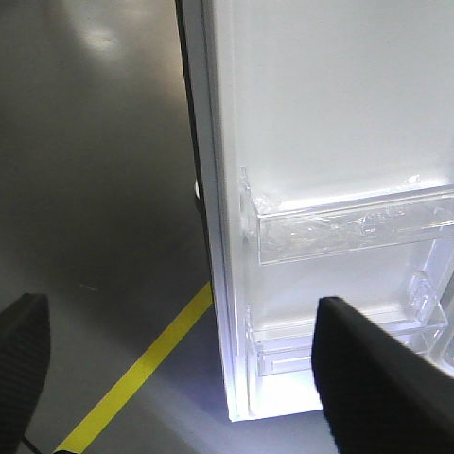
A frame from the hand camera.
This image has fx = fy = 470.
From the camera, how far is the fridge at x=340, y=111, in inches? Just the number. 19.4
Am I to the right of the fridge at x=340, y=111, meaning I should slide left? No.
